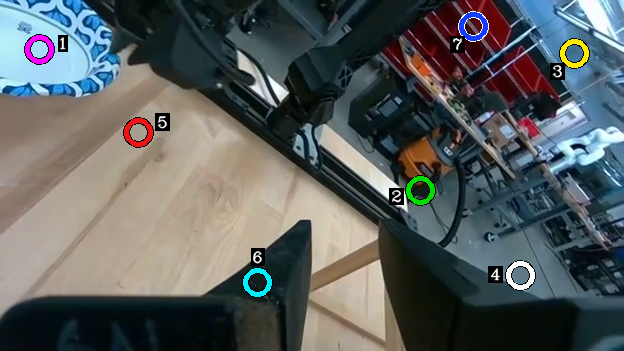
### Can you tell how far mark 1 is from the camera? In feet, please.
1.1 ft

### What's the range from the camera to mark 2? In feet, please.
9.2 ft

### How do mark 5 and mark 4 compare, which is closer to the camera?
mark 5

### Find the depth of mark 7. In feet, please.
12.6 ft

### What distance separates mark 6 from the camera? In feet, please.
0.2 ft

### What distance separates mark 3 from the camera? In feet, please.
14.0 ft

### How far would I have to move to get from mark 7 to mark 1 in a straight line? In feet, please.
14.7 ft

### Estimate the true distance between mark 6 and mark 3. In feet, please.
19.0 ft

